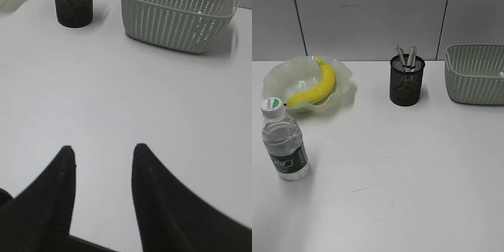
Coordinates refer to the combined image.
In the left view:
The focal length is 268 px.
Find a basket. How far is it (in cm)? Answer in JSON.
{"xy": [181, 16], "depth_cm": 44.6}
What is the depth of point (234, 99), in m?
0.438
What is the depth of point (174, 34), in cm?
47.7
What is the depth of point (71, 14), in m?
0.525
